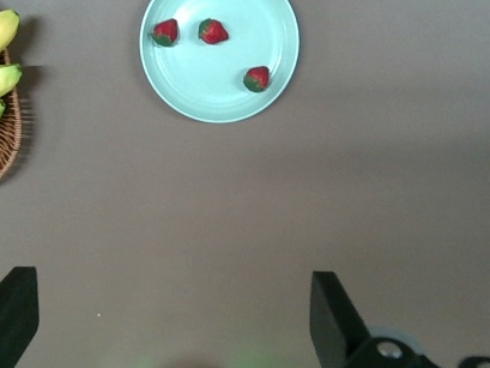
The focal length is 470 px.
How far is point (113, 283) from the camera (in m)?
0.672
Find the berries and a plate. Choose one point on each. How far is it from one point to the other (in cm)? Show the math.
Berries: at (165, 31), depth ≈ 57.0 cm
Plate: at (175, 86), depth ≈ 60.6 cm
Difference in the image plane ≈ 6.6 cm
Depth difference = 60.6 - 57.0 = 3.6 cm
Straight-line distance = sqrt(difference in the image plane^2 + depth difference^2) = sqrt(6.6^2 + 3.6^2) = 7.5 cm
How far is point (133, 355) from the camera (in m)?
0.696
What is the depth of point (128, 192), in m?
0.645
